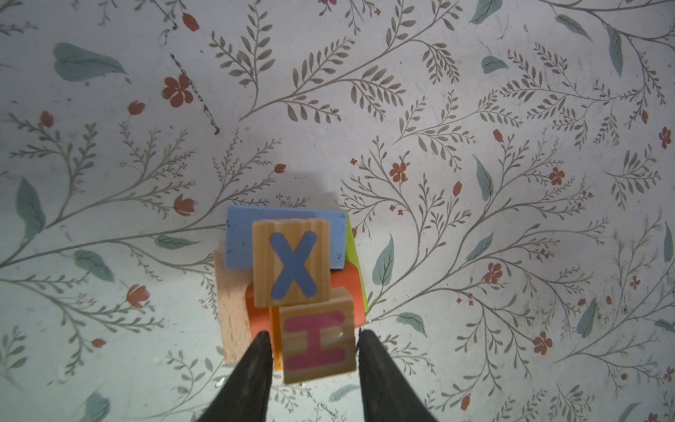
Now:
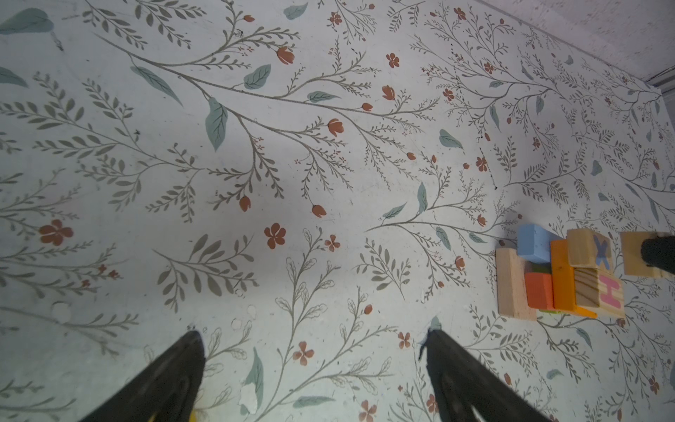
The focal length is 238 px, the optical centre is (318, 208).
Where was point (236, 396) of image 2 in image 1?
out of view
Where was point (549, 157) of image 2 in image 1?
[362, 19]
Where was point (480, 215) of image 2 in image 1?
[180, 197]
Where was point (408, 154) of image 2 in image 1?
out of view
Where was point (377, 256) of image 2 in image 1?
out of view
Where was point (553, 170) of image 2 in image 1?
[371, 44]
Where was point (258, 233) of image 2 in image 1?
out of view
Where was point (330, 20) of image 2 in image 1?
out of view
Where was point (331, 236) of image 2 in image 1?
out of view
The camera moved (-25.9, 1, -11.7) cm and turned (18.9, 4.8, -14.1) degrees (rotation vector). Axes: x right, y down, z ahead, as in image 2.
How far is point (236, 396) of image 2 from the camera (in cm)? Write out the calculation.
Match in image 1: out of view, so can't triangulate
Depth ≈ 14.9 cm
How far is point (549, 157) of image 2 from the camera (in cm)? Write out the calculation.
Match in image 1: (362, 19)
Lens distortion: small, but non-square pixels can throw off triangulation
Depth ≈ 30.1 cm
